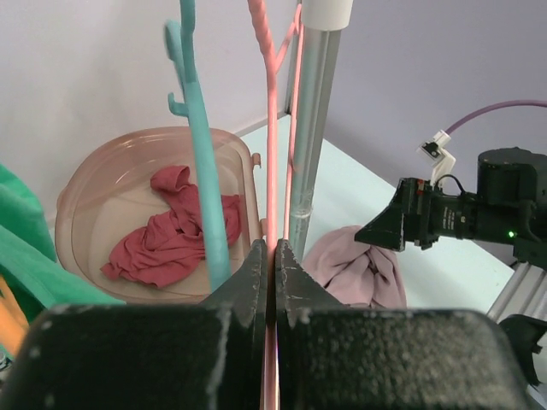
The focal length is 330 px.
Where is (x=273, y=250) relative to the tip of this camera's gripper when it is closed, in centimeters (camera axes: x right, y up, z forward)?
(0.1, 0.1, -2.3)

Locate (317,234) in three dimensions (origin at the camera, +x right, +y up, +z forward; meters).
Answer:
(0.089, -0.058, 0.727)

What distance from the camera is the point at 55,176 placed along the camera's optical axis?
2.154 ft

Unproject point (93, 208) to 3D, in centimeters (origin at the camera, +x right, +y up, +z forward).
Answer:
(-37.6, -0.3, 68.3)

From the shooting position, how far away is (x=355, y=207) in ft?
2.583

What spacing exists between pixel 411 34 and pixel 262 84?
389 millimetres

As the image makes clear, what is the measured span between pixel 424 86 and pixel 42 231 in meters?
0.736

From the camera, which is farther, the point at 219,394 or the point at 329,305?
the point at 329,305

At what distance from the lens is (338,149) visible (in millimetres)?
926

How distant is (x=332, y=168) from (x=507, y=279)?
459mm

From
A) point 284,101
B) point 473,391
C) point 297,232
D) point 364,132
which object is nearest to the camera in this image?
point 473,391

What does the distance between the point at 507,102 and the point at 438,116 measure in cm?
13.4

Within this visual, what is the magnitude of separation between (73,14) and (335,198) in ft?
1.998

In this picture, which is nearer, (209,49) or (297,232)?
(297,232)

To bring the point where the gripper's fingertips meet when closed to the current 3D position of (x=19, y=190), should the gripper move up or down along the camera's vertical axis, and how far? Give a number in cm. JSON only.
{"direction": "up", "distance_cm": 3.5}

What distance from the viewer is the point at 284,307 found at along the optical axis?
76mm

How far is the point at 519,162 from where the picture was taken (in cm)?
36.8

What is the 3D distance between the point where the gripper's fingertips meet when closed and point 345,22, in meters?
0.123

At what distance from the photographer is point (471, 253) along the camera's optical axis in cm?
72.9

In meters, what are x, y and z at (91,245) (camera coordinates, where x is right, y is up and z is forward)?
(-0.358, -0.074, 0.643)

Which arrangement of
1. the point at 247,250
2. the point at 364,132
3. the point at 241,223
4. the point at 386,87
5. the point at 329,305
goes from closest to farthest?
1. the point at 329,305
2. the point at 247,250
3. the point at 241,223
4. the point at 386,87
5. the point at 364,132

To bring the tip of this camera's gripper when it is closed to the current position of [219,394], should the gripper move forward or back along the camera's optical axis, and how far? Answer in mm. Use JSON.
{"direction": "back", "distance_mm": 112}

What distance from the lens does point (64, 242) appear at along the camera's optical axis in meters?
0.539

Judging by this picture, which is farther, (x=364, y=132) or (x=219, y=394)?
(x=364, y=132)

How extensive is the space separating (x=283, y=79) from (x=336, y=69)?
0.165 m

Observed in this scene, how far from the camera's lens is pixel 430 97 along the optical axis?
28.36 inches

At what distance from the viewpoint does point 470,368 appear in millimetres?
30
